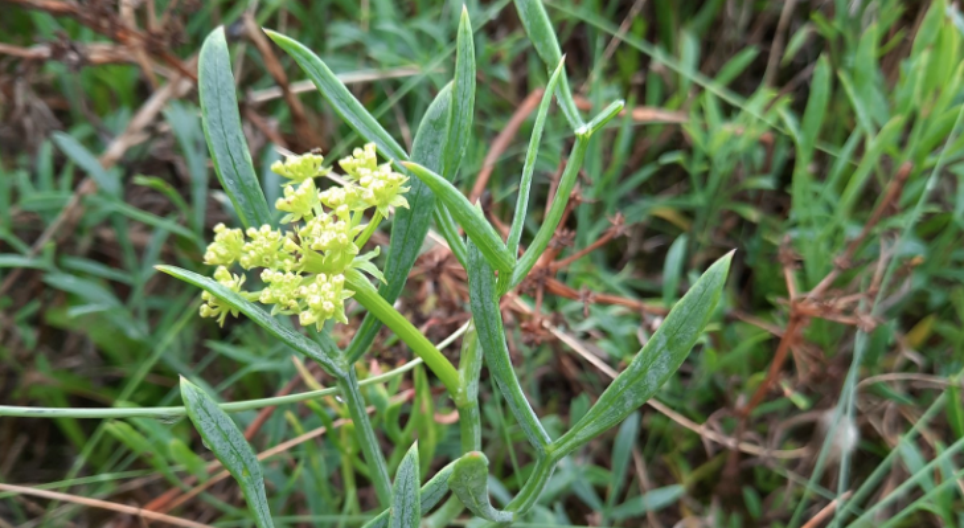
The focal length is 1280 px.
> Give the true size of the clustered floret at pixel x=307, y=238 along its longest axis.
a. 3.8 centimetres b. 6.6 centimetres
a.
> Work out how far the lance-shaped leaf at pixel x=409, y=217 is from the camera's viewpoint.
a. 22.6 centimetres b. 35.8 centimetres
a.
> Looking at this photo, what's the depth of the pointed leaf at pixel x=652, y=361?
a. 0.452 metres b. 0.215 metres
b.
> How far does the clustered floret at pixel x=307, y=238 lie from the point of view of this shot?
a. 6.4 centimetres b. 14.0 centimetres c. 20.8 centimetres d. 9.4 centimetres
c.
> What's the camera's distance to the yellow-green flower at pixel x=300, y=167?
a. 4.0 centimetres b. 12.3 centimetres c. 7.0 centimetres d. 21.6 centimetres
d.
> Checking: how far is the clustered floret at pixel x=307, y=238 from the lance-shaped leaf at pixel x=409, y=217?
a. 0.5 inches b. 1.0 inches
b.
